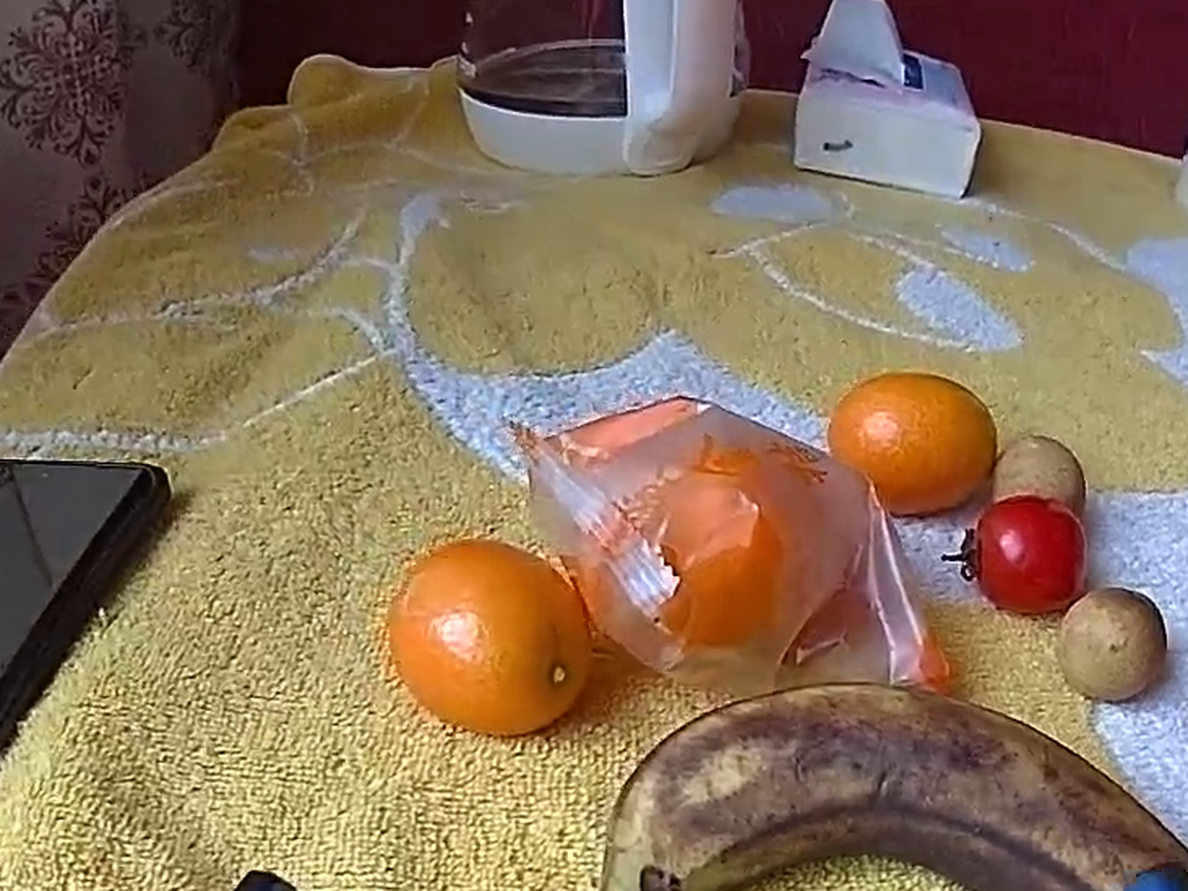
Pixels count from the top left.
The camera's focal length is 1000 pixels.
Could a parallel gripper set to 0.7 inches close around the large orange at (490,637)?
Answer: no
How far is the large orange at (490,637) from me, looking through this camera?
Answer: 7.0 inches
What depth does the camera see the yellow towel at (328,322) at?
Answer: 12.3 inches
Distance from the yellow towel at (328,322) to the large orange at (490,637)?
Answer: 7.5 inches
